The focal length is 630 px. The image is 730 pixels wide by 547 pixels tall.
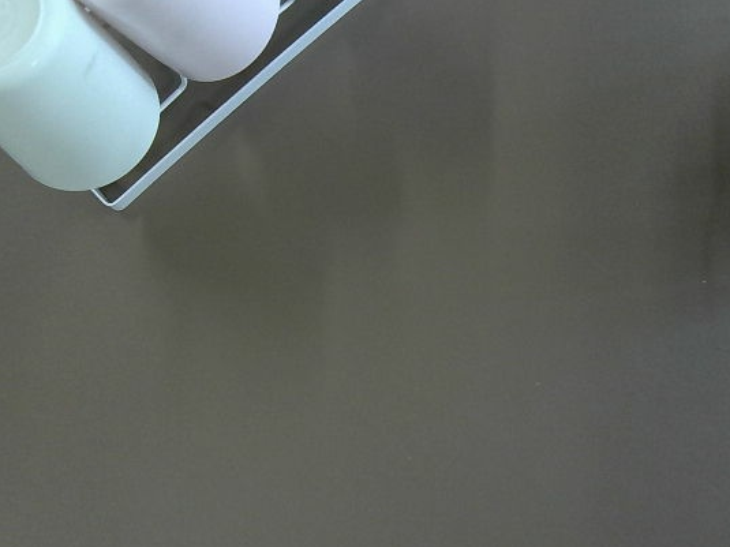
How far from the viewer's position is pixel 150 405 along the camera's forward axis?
36.9 centimetres

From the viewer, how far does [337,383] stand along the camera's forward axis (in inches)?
14.66

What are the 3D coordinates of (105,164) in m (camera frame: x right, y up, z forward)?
(-0.118, 0.050, 0.285)

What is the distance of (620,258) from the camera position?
15.10 inches

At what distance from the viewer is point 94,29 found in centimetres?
25.1

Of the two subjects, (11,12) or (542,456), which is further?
(542,456)

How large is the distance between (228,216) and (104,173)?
101 mm

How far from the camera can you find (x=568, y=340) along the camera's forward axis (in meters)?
0.377

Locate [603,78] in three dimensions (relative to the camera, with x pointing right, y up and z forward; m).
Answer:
(0.148, 0.121, 0.397)

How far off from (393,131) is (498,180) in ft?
0.233

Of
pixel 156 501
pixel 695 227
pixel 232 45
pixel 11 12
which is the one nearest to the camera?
pixel 11 12

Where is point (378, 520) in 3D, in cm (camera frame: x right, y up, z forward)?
(0.8, -14.1, 36.4)

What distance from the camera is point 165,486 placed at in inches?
14.32

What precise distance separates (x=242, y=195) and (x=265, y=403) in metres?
0.125

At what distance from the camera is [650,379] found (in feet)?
1.232

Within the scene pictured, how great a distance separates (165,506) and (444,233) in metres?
0.227

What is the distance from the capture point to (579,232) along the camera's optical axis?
385 mm

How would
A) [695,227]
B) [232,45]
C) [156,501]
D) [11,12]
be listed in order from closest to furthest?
[11,12], [232,45], [156,501], [695,227]

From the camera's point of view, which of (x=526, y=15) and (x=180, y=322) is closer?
(x=180, y=322)

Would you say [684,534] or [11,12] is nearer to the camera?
[11,12]

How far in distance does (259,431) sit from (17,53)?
0.762 feet

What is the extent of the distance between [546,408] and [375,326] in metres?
0.109

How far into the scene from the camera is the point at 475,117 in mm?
393
